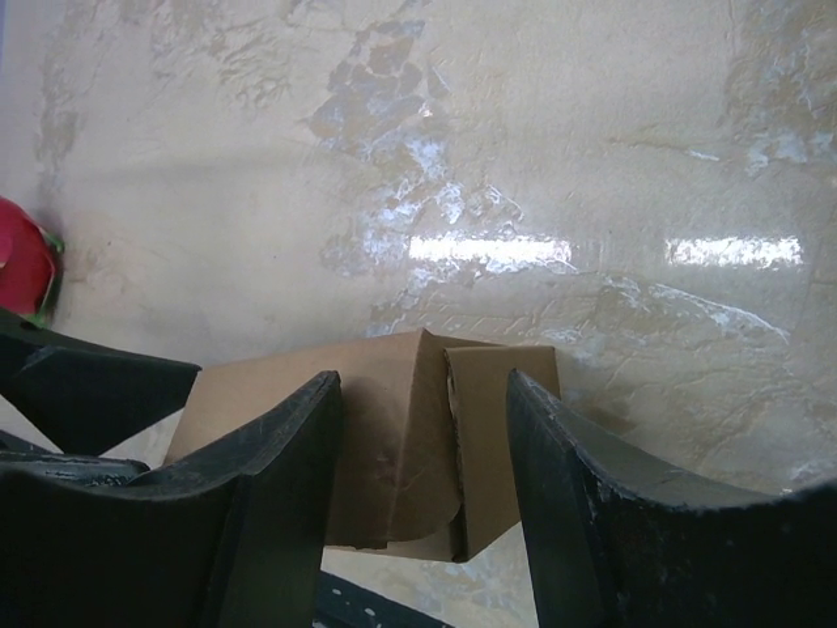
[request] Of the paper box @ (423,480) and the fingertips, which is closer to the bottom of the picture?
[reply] the paper box @ (423,480)
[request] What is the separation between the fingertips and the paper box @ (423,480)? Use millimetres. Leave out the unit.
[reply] 29
